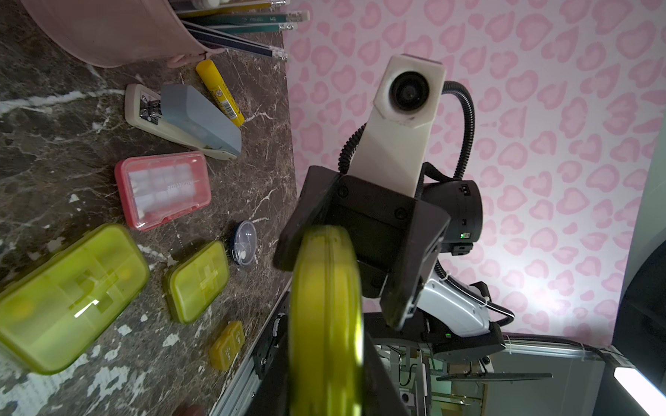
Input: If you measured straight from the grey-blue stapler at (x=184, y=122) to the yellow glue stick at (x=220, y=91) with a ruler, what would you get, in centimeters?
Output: 13.6 centimeters
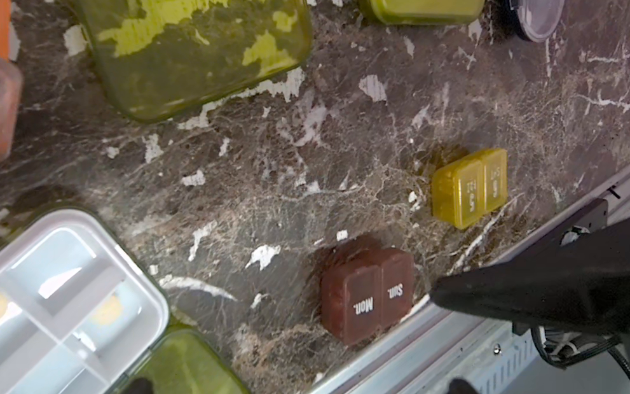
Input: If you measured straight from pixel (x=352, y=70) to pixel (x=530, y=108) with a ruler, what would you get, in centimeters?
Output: 21.4 centimeters
